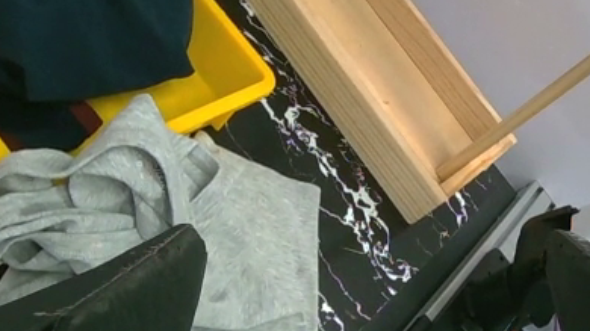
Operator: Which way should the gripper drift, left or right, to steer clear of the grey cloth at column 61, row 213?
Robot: Right.
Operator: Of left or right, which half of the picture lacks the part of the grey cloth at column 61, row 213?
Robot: Right.
